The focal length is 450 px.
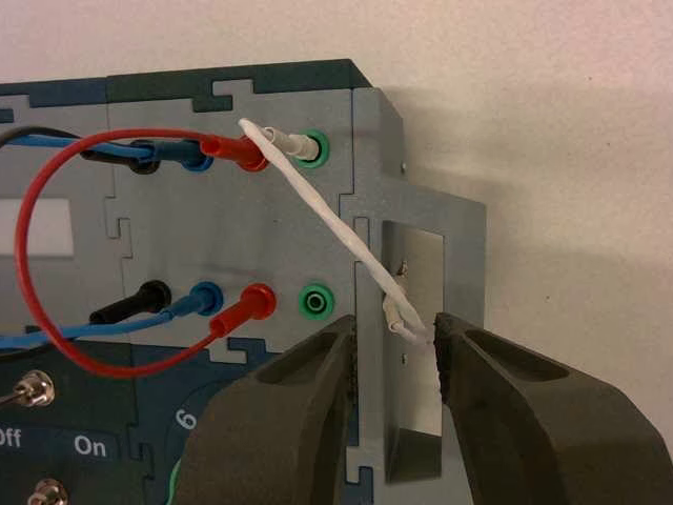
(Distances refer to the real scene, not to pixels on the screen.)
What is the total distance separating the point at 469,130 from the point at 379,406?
0.15 m

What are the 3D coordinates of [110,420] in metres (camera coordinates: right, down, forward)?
(-0.100, 0.075, 0.204)

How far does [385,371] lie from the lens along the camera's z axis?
171mm

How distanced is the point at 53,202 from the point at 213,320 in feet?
0.34

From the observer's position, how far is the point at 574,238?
8.76 inches

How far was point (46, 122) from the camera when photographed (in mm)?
191

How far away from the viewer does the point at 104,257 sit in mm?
193

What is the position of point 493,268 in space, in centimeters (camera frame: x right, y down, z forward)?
(8.5, 0.9, 23.5)

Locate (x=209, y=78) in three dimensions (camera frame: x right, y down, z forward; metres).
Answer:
(-0.047, -0.065, 0.170)

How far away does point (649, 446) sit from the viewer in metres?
0.07

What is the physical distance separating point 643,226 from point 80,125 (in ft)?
0.86

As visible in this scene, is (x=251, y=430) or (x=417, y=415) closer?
(x=251, y=430)

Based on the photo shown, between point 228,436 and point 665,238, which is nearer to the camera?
point 228,436

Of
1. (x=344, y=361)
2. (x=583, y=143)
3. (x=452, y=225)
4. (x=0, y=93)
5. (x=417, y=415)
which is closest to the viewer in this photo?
(x=344, y=361)

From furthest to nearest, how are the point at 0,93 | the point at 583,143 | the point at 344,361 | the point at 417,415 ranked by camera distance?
the point at 417,415 → the point at 583,143 → the point at 0,93 → the point at 344,361

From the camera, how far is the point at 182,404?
19.3cm

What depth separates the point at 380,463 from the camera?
17.4 cm

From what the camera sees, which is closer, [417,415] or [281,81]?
[281,81]

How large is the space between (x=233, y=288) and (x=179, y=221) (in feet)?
0.11

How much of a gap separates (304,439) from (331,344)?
0.04 meters

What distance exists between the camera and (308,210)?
16.7 centimetres

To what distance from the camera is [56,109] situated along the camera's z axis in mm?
189

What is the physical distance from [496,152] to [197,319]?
0.544 feet
